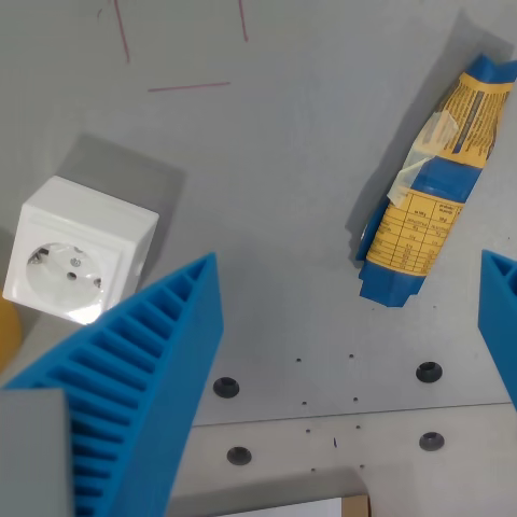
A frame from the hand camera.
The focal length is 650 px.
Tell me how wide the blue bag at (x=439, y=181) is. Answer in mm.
I'd put it at 41 mm.
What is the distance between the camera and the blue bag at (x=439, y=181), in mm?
Its depth is about 362 mm.
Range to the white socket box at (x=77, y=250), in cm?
Roughly 36.6 cm from the viewpoint.
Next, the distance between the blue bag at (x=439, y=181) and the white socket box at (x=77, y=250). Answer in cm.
The distance is about 20.5 cm.
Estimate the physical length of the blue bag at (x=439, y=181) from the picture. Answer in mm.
I'd say 147 mm.
